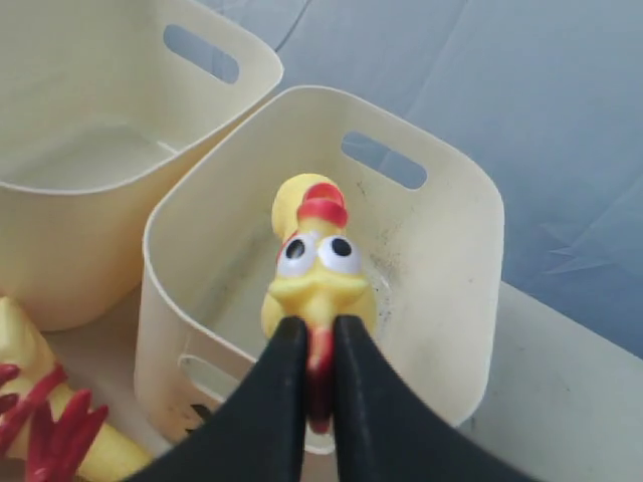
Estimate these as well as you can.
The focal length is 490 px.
The camera sees the spot at pixel (74, 219) at a depth of 23.7 centimetres.
The Euclidean distance from the spot at pixel (37, 163) to the spot at pixel (181, 137) measures 12.5 centimetres.
Ranking the spot at pixel (347, 180) and the spot at pixel (478, 228) by depth, the farther comes out as the spot at pixel (347, 180).
The z-distance from the camera to the spot at pixel (637, 273) is 57.8 centimetres.
